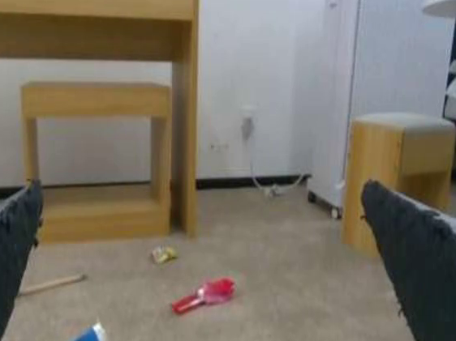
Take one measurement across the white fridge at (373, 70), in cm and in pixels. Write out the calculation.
Actual size ≈ 59.2 cm
Edge pixels: (322, 66), (446, 77)
Size in pixels = √((446 - 322)² + (77 - 66)²) = 124 px
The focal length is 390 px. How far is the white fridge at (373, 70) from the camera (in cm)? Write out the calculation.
Depth = focal length · actual size / size in pixels = 390 · 59.2 / 124 = 186.2 cm
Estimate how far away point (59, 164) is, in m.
2.149
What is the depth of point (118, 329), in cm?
110.4
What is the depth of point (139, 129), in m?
2.216
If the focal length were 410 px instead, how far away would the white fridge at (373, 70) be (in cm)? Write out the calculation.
Depth = focal length · actual size / size in pixels = 410 · 59.2 / 124 = 195.7 cm
